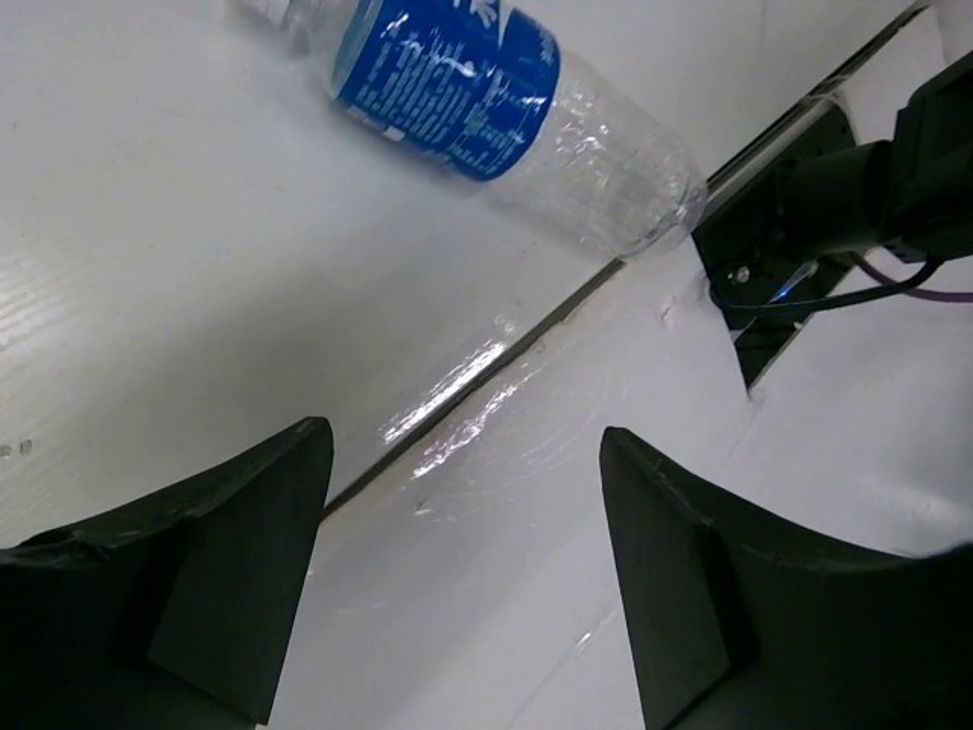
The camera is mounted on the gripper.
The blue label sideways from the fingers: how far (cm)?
Left: 0.6 cm
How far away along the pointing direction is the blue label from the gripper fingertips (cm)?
12.6 cm
